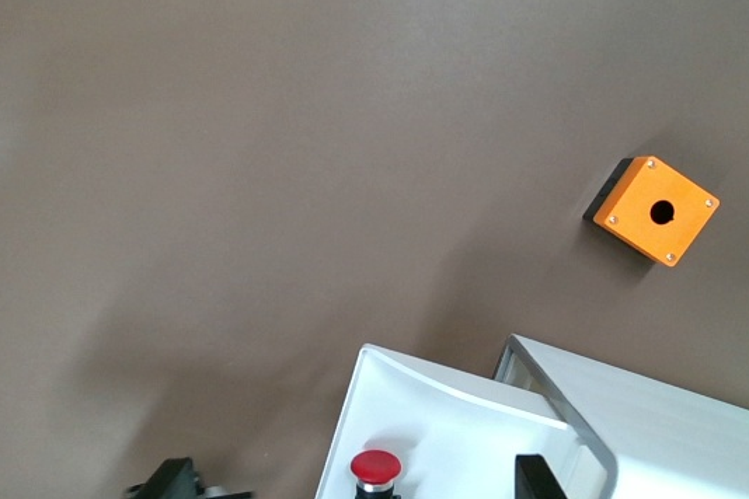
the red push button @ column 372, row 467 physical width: 3.7 centimetres.
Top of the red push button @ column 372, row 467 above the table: 18.5 centimetres.
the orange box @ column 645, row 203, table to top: 6.3 centimetres.
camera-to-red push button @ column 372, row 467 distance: 41.0 centimetres.
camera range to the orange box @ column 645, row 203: 48.1 centimetres.
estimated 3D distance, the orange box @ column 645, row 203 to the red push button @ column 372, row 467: 32.6 centimetres.
